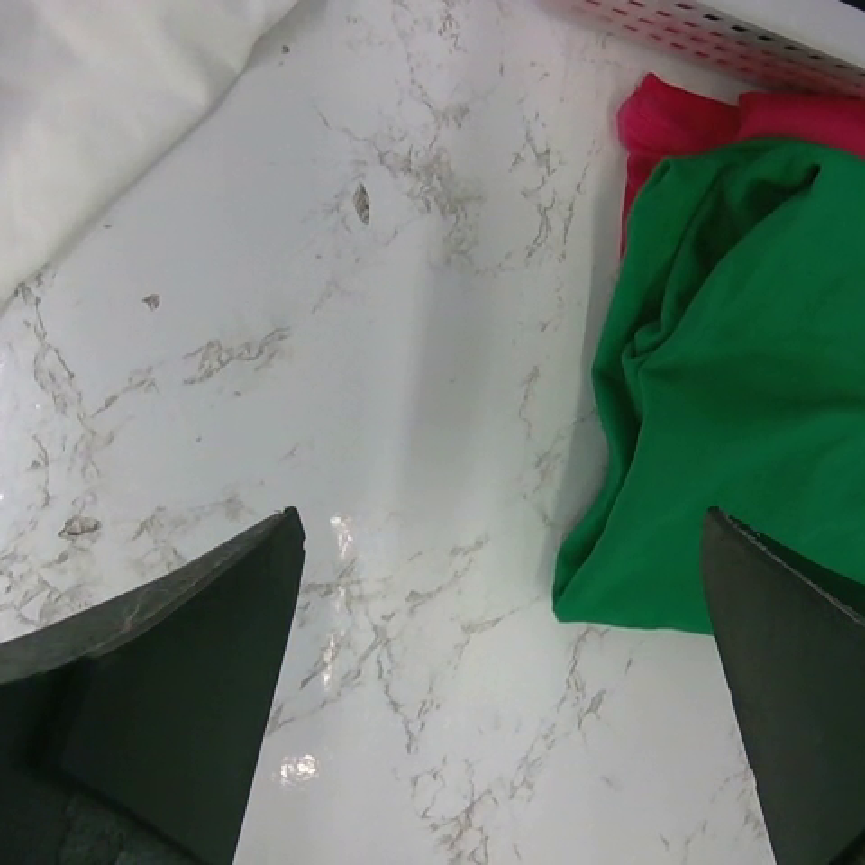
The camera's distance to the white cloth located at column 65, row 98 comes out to 9 in.
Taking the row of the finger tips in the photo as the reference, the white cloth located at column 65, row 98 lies above it.
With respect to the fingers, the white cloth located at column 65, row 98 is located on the left.
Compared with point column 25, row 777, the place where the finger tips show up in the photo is higher.
